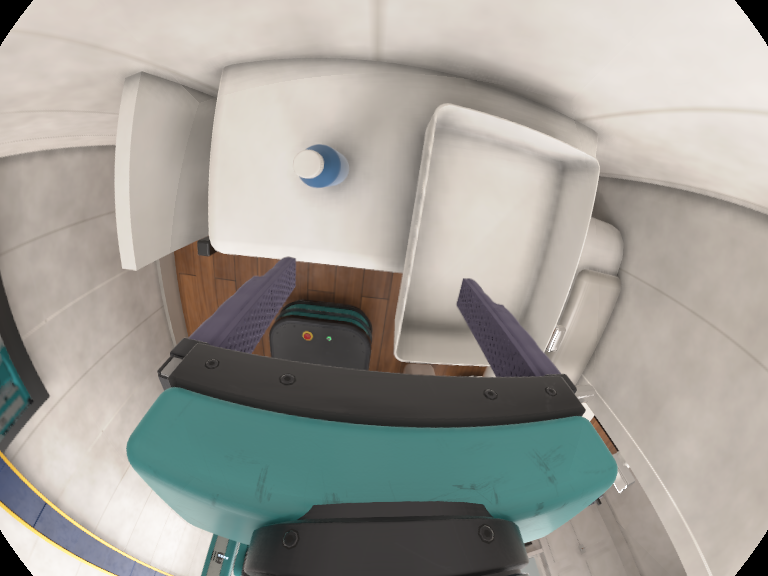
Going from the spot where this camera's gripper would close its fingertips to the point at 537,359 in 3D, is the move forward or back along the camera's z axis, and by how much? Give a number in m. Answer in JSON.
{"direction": "back", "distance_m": 0.098}

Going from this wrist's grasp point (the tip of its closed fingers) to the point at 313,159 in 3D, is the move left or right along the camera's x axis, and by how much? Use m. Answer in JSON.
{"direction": "left", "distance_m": 0.052}

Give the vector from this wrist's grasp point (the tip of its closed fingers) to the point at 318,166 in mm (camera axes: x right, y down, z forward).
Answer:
(-48, -92, -9)

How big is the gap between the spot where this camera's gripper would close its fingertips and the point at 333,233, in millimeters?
169

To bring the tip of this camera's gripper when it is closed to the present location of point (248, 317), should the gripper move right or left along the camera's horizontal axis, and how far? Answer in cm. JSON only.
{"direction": "left", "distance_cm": 6.1}

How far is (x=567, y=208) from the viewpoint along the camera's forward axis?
0.306m

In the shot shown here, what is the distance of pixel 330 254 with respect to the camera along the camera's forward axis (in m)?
0.363

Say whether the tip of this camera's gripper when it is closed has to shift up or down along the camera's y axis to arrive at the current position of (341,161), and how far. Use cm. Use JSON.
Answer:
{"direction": "up", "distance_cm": 11.9}

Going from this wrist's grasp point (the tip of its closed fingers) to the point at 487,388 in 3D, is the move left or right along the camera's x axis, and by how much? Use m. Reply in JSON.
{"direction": "right", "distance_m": 0.035}

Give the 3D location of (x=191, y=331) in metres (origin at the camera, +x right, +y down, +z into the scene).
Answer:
(-1.259, 0.285, 1.468)

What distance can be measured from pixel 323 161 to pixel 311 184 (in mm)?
37

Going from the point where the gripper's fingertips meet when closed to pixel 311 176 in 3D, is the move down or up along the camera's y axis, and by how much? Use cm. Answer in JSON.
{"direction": "up", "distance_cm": 8.5}

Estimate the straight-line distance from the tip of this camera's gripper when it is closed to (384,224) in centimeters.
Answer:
16.0

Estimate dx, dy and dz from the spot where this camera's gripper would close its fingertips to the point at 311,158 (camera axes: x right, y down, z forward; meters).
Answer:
(-0.054, -0.098, -0.012)

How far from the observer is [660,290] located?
1.221 ft

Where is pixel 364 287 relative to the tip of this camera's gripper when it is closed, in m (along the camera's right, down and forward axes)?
(-0.094, 0.002, 1.169)

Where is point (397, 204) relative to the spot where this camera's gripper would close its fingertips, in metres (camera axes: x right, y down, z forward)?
(0.021, -0.102, 0.130)

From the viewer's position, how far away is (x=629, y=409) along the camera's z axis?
1.311 ft

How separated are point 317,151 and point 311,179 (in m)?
0.026

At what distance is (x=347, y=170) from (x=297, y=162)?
4.47 inches
